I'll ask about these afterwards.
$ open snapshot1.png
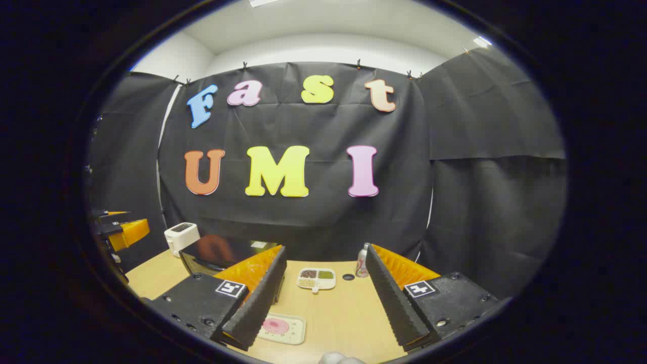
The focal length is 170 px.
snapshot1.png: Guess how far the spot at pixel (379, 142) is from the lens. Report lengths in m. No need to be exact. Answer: 0.80m
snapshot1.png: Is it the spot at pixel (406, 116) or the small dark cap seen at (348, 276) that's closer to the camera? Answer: the small dark cap seen at (348, 276)
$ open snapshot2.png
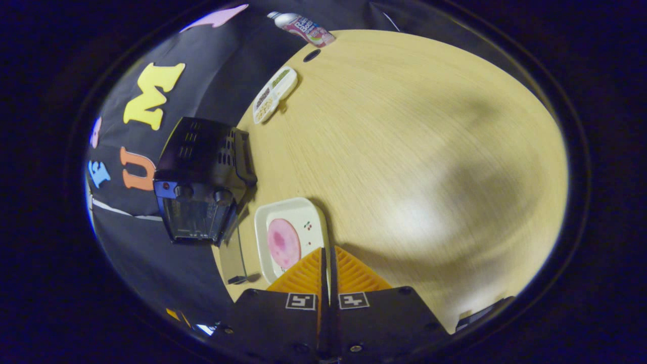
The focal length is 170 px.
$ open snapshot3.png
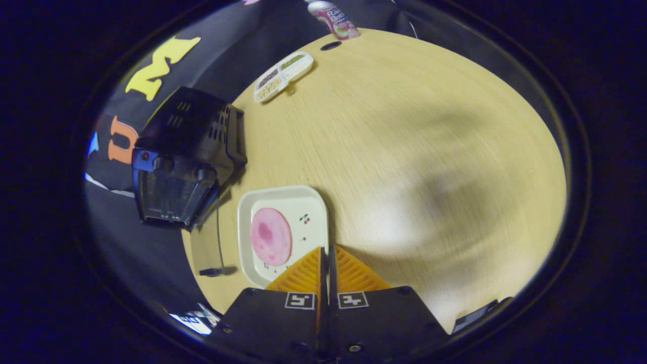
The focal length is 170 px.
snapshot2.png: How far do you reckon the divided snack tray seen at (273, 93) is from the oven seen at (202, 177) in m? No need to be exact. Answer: 0.25m
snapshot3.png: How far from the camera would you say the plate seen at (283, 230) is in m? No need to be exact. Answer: 0.17m
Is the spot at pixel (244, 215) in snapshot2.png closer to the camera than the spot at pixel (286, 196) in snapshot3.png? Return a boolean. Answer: false
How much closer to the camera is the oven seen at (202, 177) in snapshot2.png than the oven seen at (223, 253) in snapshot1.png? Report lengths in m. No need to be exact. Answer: 0.23m
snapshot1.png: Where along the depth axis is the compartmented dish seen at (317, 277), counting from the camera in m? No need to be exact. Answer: 0.58m
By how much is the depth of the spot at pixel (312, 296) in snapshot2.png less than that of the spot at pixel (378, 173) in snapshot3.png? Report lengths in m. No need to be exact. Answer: 0.07m
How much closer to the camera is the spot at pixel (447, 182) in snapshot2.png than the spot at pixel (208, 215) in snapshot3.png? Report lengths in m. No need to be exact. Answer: 0.21m
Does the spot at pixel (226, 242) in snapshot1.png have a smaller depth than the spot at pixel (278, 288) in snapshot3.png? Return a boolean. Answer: false
